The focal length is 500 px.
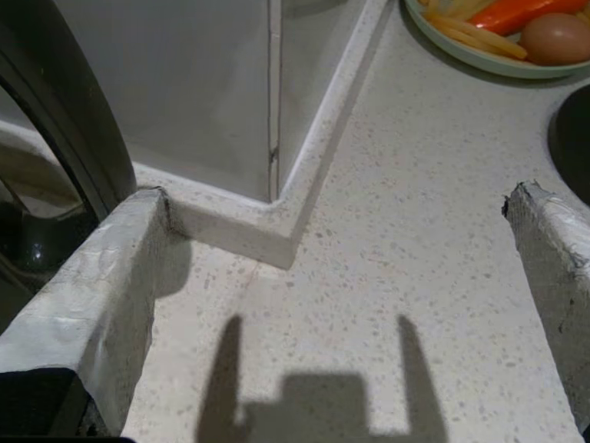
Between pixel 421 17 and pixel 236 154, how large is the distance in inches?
9.59

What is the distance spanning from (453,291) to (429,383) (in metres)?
0.06

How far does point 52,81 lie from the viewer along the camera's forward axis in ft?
0.44

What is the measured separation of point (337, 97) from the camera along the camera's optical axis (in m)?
0.33

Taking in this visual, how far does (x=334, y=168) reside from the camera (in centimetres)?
35.2

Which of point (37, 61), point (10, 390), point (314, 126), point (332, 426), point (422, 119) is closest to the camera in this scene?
point (10, 390)

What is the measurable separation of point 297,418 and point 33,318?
20.2cm

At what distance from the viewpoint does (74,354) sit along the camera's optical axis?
0.08 metres

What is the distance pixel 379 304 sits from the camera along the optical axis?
30.0 cm

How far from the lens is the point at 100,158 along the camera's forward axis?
16.0 cm

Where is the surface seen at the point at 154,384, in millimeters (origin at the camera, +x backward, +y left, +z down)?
(-268, 76, 88)

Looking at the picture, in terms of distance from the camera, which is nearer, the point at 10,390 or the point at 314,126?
the point at 10,390

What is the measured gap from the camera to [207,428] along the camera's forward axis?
25.8 centimetres

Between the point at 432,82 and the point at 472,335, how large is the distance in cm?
21.1

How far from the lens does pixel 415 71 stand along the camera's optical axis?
40.9cm

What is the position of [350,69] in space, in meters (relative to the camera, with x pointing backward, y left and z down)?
(-0.347, -0.039, -0.105)

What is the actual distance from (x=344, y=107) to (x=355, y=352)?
0.16m

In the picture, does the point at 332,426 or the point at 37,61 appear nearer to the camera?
the point at 37,61

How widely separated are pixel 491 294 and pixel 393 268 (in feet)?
0.20

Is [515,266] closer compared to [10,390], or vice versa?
[10,390]

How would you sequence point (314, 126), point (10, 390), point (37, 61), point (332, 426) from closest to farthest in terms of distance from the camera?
point (10, 390), point (37, 61), point (332, 426), point (314, 126)

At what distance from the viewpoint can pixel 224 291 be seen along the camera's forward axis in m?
0.30

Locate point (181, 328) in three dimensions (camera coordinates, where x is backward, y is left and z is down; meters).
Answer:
(-0.285, 0.065, 0.062)
